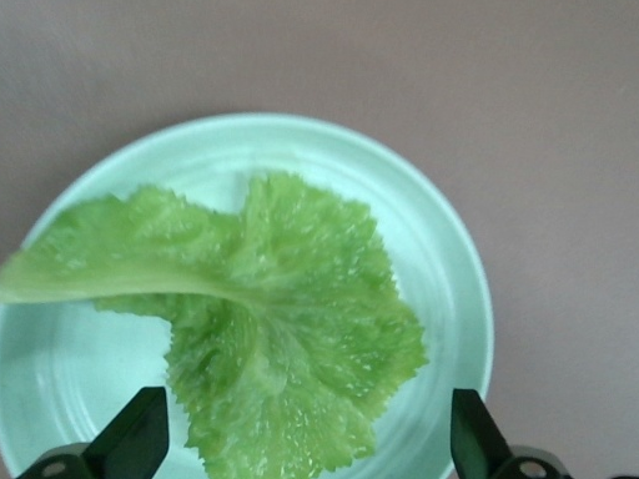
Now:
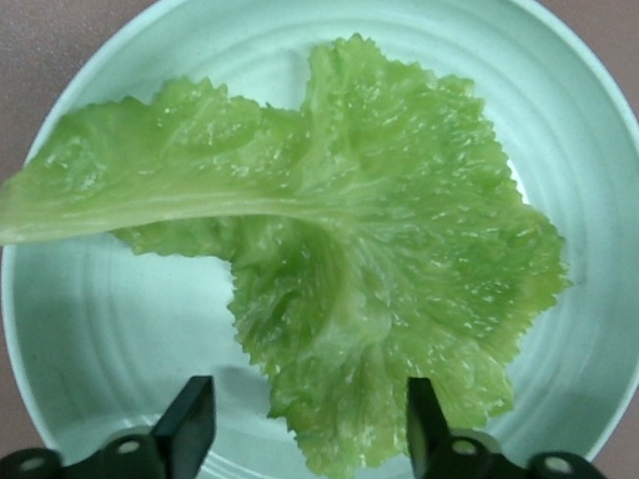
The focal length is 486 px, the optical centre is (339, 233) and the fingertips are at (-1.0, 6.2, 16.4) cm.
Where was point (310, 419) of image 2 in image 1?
[217, 450]
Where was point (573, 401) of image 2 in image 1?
[425, 449]
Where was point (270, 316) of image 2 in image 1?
[196, 366]
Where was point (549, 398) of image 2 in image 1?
[409, 446]
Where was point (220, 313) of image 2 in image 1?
[157, 361]
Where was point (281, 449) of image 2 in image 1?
[191, 473]
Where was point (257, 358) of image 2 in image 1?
[182, 399]
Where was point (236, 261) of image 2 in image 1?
[175, 323]
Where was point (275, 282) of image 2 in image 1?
[204, 341]
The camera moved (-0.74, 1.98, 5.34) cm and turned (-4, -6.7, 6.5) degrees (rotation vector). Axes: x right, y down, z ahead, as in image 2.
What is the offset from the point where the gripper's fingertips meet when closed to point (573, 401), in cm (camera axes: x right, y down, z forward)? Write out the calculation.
In image 1: (425, 449)
Lens distortion: small
Without the rotation = (425, 449) rotated by (4, 6.7, -6.5) degrees = (504, 401)
Shift in x = 504 - 573 = -69 px
Pixels from centre = 504 - 339 = 165 px
Depth = (focal length * move right - pixels from centre * move ahead) / shift = (486 * (-0.74) - 165 * 5.34) / (-69) = (-359.64 - 881.1) / (-69) = -1240.74 / (-69) = 18.0 cm
Right of the camera ≈ 8.8 cm
Down from the camera ≈ 6.3 cm
From the fingertips = (right, down, depth) - fingertips = (8.8, 6.3, 18.0) - (-1.0, 6.2, 16.4) = (9.8, 0.1, 1.6) cm
Between the fingers? no
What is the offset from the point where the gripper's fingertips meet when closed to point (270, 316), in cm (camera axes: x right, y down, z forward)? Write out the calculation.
In image 1: (196, 366)
Lens distortion: small, but the parallax is too slight for a reliable depth
Depth ≈ 15.8 cm
Right of the camera = (x - centre x) * depth / focal length = (270 - 339) * 15.8 / 486 = -2.2 cm
Down from the camera = (y - centre y) * depth / focal length = (316 - 233) * 15.8 / 486 = 2.7 cm
From the fingertips = (right, down, depth) - fingertips = (-2.2, 2.7, 15.8) - (-1.0, 6.2, 16.4) = (-1.2, -3.5, -0.6) cm
Between the fingers? no
